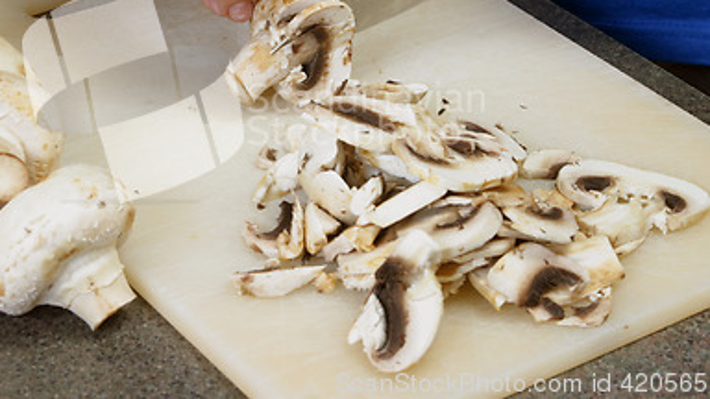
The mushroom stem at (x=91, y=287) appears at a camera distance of 0.59 m.
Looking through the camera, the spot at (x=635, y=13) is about 0.77 m away.
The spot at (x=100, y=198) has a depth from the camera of 0.58 m.
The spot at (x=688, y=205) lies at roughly 0.61 m from the camera.
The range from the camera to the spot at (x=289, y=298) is 0.60 m.
